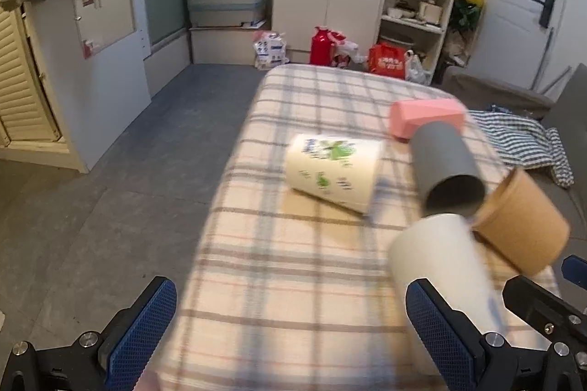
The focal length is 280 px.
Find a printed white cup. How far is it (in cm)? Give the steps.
Pixel: (333, 172)
Endpoints: (324, 200), (337, 136)
Size in the image = √((337 − 324)² + (200 − 136)²) = 65 px
Actual size ≈ 5.8 cm
Depth = focal length × actual size / size in the image = 280 × 5.8 / 65 = 25.0 cm
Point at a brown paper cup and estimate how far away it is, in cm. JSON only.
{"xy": [522, 225], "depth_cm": 19.4}
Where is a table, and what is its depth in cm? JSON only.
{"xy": [282, 253], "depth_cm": 23.3}
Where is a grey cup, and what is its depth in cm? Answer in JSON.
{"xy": [444, 161], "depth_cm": 23.6}
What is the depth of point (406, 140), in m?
0.362
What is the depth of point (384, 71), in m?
1.592
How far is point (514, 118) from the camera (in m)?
0.772
